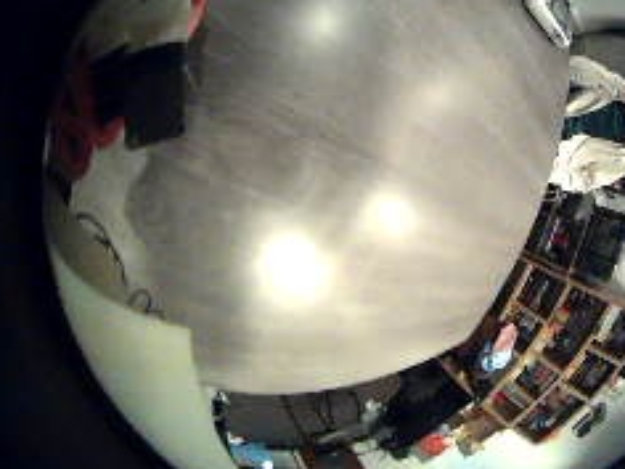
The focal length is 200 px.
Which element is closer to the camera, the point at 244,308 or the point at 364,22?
the point at 364,22

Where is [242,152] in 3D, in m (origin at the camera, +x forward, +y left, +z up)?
(0.143, 0.054, 0.055)

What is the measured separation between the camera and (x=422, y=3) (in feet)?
0.277

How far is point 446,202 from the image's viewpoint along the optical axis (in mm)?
179

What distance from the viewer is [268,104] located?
129 mm

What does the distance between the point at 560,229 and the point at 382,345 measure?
5.955 ft

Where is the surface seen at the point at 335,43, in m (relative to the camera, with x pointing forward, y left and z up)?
(0.109, -0.002, 0.140)

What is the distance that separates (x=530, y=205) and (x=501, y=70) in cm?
26.2

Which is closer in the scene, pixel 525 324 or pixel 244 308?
pixel 244 308

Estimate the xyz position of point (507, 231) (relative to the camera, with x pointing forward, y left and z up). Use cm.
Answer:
(22.2, -30.8, -1.5)

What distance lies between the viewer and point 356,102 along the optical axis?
0.131 metres

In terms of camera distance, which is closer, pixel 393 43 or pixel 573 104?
pixel 393 43

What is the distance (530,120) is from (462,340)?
46.0cm

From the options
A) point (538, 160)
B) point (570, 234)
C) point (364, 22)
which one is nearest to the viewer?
point (364, 22)

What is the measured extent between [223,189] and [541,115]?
459mm

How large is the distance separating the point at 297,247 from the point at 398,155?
0.119 meters

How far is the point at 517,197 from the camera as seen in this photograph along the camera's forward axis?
0.643ft

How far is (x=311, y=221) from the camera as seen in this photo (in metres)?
0.170

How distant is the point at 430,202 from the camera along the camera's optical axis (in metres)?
0.177

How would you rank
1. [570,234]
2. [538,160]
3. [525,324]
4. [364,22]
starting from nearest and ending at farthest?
[364,22] < [538,160] < [570,234] < [525,324]

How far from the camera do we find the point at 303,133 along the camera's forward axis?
14.0 centimetres

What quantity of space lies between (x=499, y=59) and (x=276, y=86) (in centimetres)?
26.6

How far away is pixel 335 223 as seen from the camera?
0.174 metres
